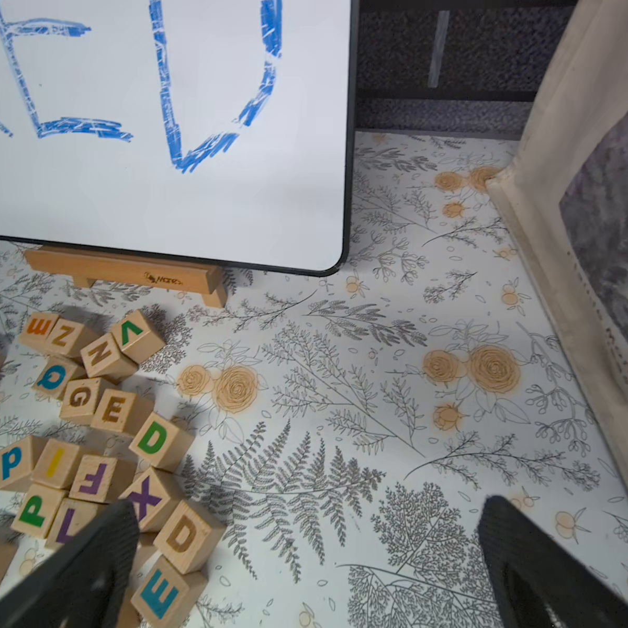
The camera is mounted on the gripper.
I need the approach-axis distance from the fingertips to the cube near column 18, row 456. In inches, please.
5.3
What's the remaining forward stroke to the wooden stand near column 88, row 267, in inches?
9.5
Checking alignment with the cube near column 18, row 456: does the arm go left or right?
left
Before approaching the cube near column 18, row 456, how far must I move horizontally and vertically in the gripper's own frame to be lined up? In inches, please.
8.8 to the left and 4.9 down
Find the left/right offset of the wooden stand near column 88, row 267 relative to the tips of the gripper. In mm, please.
200 to the left
